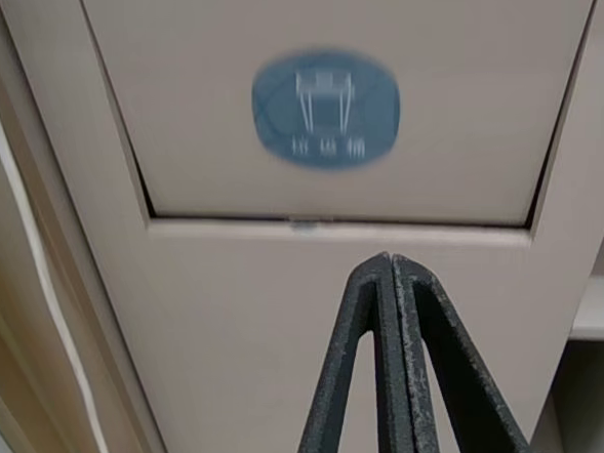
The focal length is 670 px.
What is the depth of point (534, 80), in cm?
42.2
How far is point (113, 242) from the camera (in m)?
0.559
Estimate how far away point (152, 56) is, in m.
0.432
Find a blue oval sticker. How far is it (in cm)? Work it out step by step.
Position in the image: (326, 100)
Edge pixels: (253, 109), (399, 109)
Size in the image = 399 - 253 = 146 px
Physical size ≈ 10.0 cm
Distance = focal length * physical size / size in the image = 670 * 10.0 / 146 = 45.9 cm
